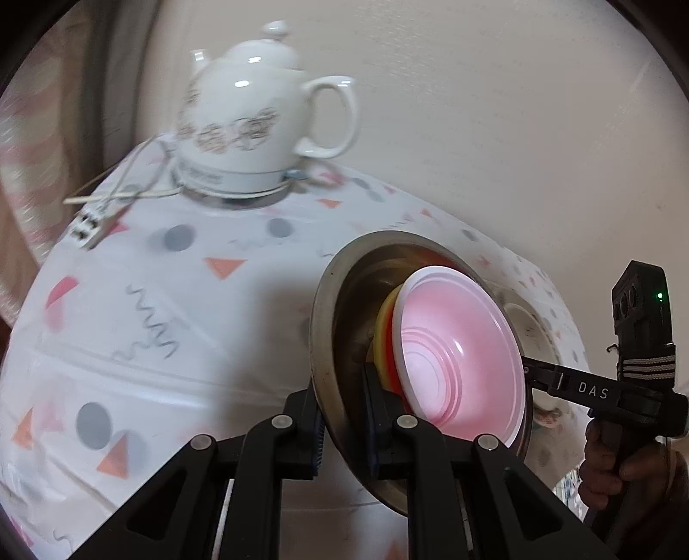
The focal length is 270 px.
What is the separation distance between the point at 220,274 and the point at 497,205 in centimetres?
55.4

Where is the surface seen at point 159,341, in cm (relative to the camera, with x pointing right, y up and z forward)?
(-12.2, -2.8, 14.3)

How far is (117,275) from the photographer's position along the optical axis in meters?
0.149

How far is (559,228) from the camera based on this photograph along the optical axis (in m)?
0.541

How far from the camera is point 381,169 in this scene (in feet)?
1.330

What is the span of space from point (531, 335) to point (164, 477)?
1.377 ft

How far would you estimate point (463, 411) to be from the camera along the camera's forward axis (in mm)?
156

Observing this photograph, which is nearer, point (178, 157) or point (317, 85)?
point (317, 85)

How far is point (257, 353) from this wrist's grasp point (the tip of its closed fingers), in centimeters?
7.0

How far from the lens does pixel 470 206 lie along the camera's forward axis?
0.483 meters

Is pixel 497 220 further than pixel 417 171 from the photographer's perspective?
Yes

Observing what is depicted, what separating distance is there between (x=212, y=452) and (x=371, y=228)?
29.1cm

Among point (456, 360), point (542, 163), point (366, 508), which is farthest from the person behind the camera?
point (542, 163)

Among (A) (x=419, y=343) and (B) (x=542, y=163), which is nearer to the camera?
(A) (x=419, y=343)

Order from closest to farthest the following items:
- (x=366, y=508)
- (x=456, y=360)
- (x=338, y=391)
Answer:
(x=338, y=391), (x=366, y=508), (x=456, y=360)

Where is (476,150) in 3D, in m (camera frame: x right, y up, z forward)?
(0.240, 0.268, 0.375)

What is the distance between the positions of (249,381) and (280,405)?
0.025m

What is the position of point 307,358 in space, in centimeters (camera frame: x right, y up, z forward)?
(-2.5, -4.2, 18.3)

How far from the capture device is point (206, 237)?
20.4cm

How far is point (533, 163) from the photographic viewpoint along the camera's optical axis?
1.262 ft

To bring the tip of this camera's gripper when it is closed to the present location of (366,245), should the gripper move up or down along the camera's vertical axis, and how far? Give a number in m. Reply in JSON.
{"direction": "up", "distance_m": 0.064}

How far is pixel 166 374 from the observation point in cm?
13.4

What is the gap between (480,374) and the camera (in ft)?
0.539

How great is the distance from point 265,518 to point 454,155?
0.505 m

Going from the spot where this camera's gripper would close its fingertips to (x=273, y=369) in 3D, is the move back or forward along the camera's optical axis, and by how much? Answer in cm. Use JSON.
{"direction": "forward", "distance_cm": 3.7}

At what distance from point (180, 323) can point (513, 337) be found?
0.234 meters

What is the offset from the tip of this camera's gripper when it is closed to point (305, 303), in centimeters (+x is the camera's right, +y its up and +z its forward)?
(-3.0, 3.2, 8.0)
